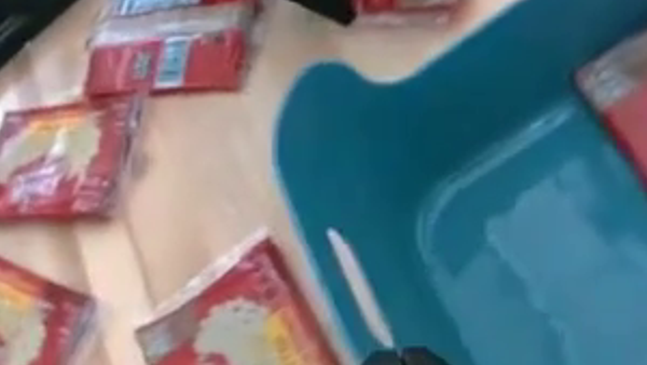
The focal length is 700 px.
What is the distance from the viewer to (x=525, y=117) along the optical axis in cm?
37.2

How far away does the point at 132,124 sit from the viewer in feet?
1.734

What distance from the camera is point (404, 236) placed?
36.5cm

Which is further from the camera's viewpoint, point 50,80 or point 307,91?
point 50,80

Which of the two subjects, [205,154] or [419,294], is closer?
[419,294]

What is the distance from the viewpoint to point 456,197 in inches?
14.93

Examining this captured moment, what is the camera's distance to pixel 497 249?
1.166 ft

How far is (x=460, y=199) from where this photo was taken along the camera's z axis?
0.378 metres

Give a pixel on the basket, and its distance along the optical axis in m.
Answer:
(499,188), 0.370 m

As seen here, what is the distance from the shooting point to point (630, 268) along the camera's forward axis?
0.319 m

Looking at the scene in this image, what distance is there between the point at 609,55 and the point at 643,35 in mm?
17

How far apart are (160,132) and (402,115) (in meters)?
0.228

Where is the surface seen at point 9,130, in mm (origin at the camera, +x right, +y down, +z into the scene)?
(-264, -42, 594)

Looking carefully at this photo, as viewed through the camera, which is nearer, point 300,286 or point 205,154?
point 300,286

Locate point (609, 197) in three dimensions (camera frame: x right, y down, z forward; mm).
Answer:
(139, 8, 339)

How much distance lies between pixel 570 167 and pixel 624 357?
0.329 feet

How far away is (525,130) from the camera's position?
1.227ft

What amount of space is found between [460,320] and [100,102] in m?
0.347
